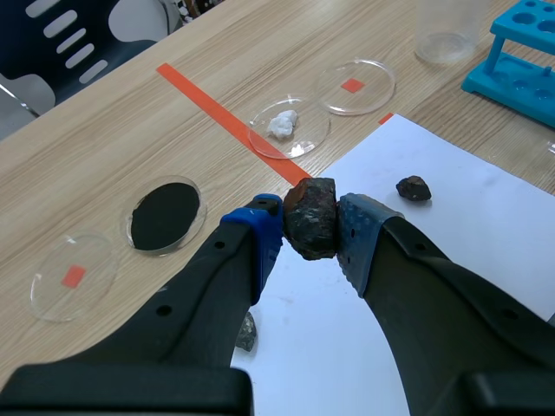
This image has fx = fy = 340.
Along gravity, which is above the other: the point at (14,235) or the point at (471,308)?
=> point at (471,308)
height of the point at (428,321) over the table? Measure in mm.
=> 167
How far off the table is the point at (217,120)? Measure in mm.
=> 0
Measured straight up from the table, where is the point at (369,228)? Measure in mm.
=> 159
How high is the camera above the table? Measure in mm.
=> 264
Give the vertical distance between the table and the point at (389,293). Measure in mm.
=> 154
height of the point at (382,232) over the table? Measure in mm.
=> 163
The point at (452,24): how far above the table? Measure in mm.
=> 44
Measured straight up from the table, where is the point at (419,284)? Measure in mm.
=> 170
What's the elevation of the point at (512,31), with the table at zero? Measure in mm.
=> 67
